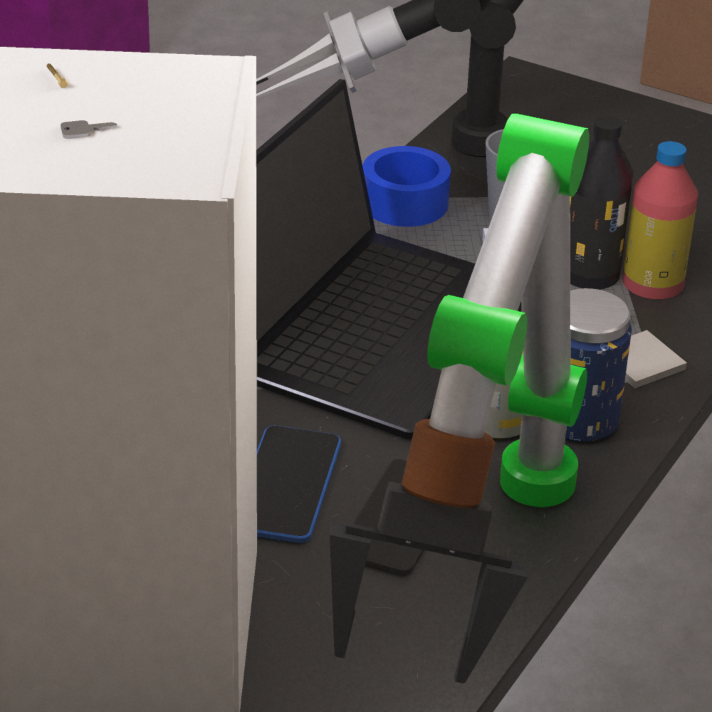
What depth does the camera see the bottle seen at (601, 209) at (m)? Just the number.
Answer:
2.10
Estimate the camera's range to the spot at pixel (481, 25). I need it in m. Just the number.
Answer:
2.29
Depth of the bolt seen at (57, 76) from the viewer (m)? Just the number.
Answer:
1.46
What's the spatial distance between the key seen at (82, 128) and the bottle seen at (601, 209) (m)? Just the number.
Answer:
0.84
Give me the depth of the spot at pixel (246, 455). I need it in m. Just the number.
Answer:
1.59
